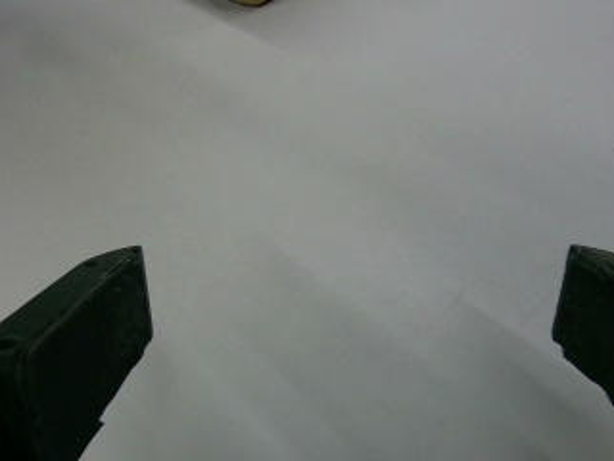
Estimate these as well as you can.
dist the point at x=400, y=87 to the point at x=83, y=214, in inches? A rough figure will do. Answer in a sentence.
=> A string stretched from the point at x=400, y=87 to the point at x=83, y=214 would measure 5 in.
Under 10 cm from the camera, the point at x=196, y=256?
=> No
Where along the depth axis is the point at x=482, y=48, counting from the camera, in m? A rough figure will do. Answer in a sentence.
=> From the viewpoint of this photo, the point at x=482, y=48 is 0.18 m away.
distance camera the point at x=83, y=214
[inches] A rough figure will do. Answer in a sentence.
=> The z-distance from the camera to the point at x=83, y=214 is 6 in.
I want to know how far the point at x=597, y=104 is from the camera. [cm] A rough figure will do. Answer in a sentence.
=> The point at x=597, y=104 lies at roughly 16 cm from the camera.
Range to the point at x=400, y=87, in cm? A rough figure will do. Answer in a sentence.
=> The point at x=400, y=87 sits 18 cm from the camera.
